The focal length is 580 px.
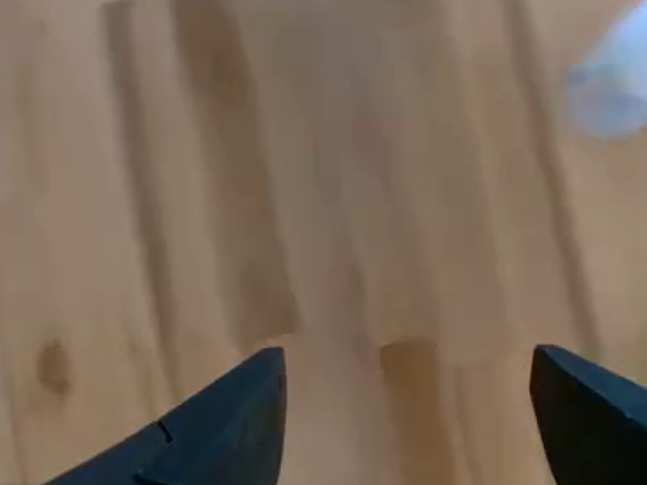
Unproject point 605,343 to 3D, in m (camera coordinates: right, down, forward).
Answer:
(0.185, 0.066, 0.361)

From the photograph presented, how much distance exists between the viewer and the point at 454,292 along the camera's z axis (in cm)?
36.4

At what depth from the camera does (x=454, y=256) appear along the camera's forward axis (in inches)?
14.42

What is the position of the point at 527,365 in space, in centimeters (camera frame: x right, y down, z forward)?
(13.2, 7.9, 36.0)

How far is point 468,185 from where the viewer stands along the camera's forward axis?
371 mm

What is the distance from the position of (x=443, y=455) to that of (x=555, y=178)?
0.636 ft

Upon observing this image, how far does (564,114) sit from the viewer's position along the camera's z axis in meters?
0.376

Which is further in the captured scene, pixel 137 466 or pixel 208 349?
pixel 208 349

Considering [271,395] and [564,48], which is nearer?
[271,395]

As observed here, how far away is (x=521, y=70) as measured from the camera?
379mm

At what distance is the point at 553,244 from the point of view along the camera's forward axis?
0.367 metres

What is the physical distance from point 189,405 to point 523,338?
1.051 ft

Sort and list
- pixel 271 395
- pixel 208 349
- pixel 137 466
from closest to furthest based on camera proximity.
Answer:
pixel 137 466
pixel 271 395
pixel 208 349

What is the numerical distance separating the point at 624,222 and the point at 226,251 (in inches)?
10.24

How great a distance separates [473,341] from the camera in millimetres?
361

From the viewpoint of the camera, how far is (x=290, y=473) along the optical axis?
352 millimetres

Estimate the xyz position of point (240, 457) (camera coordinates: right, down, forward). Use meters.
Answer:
(-0.011, 0.029, 0.076)

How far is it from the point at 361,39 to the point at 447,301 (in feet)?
0.584

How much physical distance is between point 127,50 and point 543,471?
1.236 feet

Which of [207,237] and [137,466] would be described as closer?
[137,466]

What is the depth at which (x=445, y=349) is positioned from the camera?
36.0 cm

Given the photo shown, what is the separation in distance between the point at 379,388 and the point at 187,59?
0.791 feet

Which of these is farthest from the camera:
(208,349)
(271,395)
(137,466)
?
(208,349)
